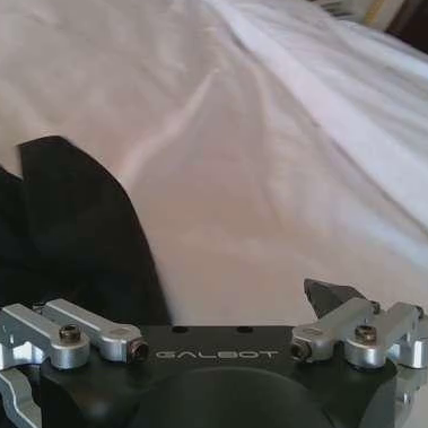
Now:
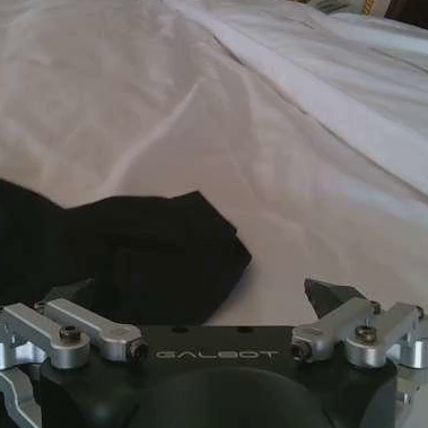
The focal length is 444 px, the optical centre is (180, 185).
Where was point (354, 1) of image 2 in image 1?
[356, 10]
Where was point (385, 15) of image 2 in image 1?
[386, 30]
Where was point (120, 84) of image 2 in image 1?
[130, 61]
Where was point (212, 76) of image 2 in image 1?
[226, 68]
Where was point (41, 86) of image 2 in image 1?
[43, 49]
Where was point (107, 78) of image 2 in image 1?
[117, 52]
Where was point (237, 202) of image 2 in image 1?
[255, 225]
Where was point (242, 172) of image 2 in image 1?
[258, 188]
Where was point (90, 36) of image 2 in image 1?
out of view
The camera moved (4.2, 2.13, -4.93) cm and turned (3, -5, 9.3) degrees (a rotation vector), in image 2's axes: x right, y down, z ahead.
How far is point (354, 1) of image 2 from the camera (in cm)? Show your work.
In image 1: (356, 10)
Lens distortion: small
Corrected for the turn = (356, 10) rotated by (-3, 5, -9.3) degrees = (368, 1)
Disparity in x = 368 − 354 = 14 px
Pixels from centre = 368 − 180 = 188 px
Depth = (focal length × move right − pixels from centre × move ahead) / disparity = (444 × 4.2 − 188 × (-4.93)) / 14 = (1864.8 − (-926.84)) / 14 = 2791.64 / 14 = 199.4 cm
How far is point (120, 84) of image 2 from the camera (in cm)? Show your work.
In image 1: (130, 61)
Lens distortion: small
Corrected for the turn = (130, 61) rotated by (-3, 5, -9.3) degrees = (152, 93)
Disparity in x = 152 − 120 = 32 px
Pixels from centre = 152 − 180 = -28 px
Depth = (focal length × move right − pixels from centre × move ahead) / disparity = (444 × 4.2 − (-28) × (-4.93)) / 32 = (1864.8 − 138.04) / 32 = 1726.76 / 32 = 54.0 cm
